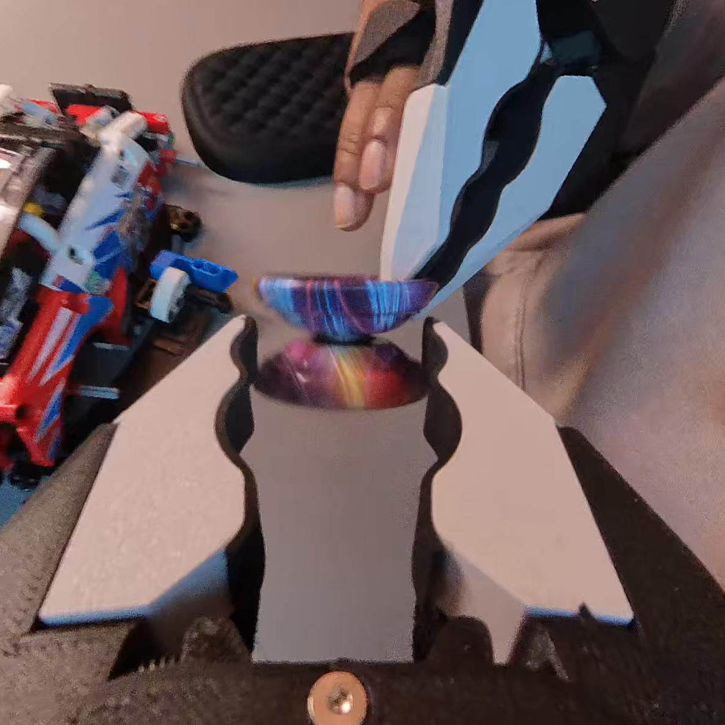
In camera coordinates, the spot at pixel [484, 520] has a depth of 0.07 m.
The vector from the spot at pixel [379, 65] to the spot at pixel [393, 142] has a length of 0.03 m.
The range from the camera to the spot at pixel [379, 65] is 0.17 m.
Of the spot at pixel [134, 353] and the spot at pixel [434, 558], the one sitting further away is the spot at pixel [134, 353].
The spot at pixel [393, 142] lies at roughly 0.17 m from the camera.
